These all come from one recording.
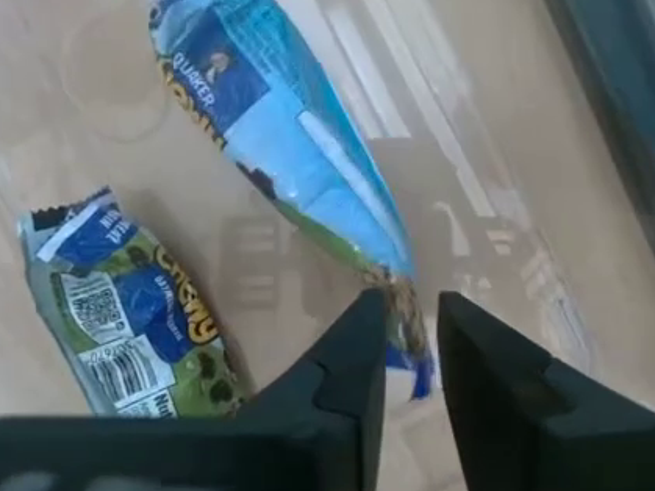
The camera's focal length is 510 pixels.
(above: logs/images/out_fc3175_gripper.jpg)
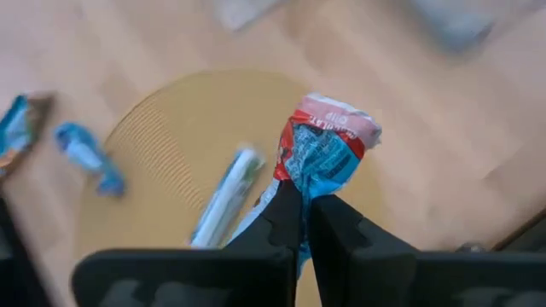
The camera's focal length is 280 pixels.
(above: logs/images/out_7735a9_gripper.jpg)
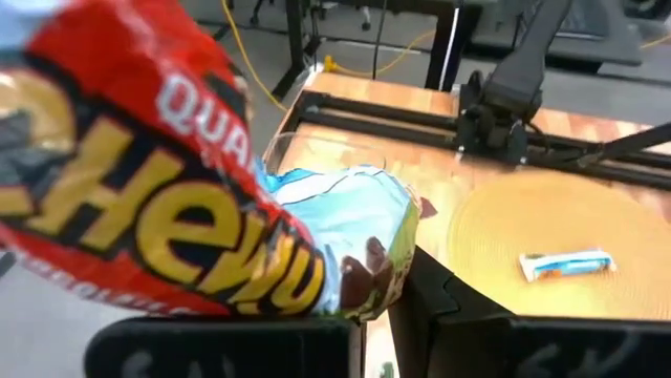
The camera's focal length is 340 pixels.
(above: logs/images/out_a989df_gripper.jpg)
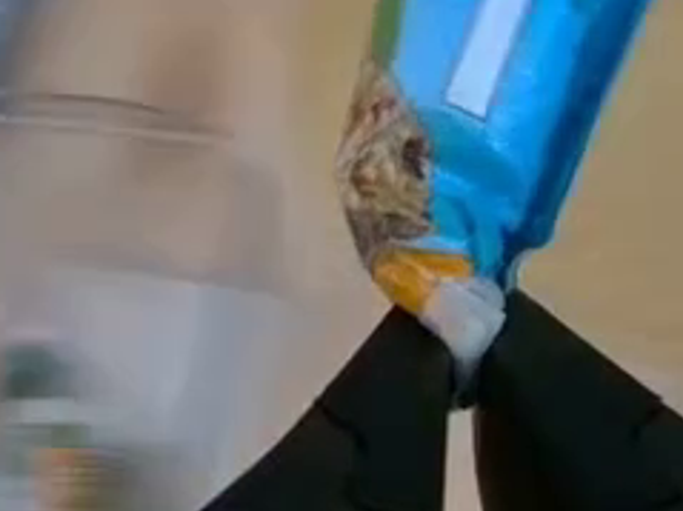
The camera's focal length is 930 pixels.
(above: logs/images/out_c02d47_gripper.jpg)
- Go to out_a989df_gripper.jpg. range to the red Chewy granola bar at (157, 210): 4.5 cm
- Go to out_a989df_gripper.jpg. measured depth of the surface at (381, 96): 72.0 cm
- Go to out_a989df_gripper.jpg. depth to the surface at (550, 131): 65.8 cm
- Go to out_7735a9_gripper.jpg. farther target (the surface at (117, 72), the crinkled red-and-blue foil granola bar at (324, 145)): the surface at (117, 72)
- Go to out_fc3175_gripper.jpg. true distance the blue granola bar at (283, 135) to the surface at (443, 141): 7.6 cm
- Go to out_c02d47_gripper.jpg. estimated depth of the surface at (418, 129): 9.9 cm
